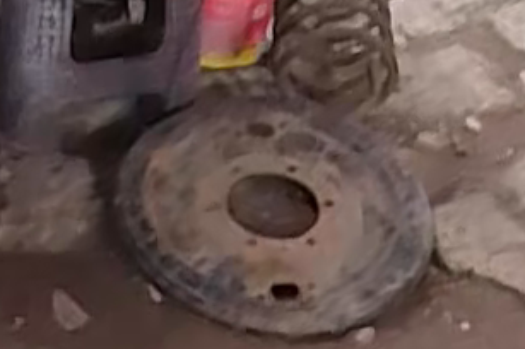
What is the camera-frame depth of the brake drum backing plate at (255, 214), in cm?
117.1
